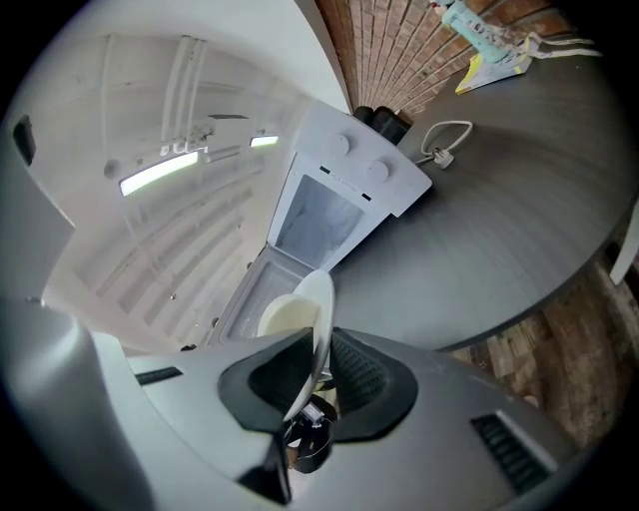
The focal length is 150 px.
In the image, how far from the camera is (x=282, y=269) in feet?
1.62

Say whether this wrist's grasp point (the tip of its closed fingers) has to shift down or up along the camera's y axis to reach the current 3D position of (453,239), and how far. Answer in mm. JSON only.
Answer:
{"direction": "up", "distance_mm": 73}

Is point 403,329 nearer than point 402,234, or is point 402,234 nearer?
point 403,329

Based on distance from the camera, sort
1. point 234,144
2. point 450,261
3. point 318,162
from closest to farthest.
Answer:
point 450,261, point 318,162, point 234,144

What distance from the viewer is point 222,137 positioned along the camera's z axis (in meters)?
1.79

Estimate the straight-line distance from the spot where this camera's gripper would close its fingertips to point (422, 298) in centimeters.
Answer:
14.9

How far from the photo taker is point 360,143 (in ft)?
0.66

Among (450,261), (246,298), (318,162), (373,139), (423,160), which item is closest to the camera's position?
(450,261)

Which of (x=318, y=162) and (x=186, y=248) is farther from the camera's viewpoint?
(x=186, y=248)

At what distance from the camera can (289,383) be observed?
0.08m

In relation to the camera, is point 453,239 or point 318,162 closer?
point 453,239

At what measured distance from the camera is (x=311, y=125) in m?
0.20

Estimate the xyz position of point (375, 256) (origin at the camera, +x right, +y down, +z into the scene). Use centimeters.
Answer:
(12.2, 0.7, 32.8)

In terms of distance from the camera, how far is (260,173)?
449.8 cm

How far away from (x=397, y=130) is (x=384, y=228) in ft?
4.28

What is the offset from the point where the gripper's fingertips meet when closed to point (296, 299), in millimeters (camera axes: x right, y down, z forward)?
(-17, -10, 28)

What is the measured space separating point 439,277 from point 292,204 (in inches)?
13.79

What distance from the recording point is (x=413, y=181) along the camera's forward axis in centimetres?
22.3

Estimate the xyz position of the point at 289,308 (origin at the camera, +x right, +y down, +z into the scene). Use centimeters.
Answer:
(-3.1, 5.2, 13.6)

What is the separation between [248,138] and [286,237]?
3311mm

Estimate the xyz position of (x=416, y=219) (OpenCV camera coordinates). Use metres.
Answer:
(0.180, -0.066, 0.254)

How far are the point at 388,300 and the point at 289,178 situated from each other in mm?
320

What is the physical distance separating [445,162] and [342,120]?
21.0 centimetres

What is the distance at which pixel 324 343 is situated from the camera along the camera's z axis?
0.321 ft

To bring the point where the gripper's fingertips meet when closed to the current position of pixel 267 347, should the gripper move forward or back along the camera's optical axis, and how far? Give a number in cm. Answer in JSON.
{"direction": "back", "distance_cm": 3.8}

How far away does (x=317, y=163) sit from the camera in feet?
0.91

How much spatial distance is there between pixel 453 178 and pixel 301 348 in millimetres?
331
